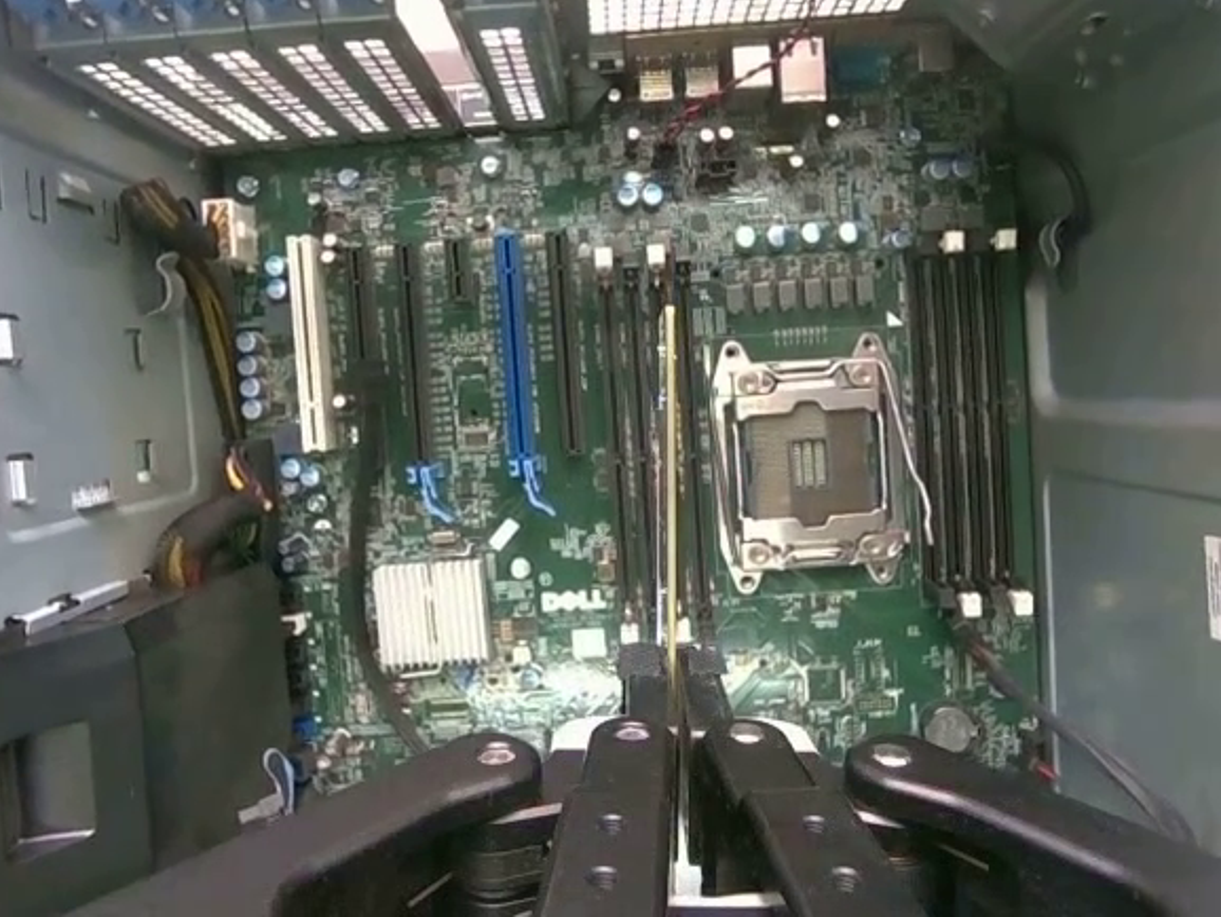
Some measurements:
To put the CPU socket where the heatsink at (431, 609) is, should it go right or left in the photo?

Left

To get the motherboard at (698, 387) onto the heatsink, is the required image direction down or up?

Down

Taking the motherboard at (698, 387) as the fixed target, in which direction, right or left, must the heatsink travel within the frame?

Right

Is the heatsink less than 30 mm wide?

No

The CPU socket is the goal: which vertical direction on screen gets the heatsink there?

Up

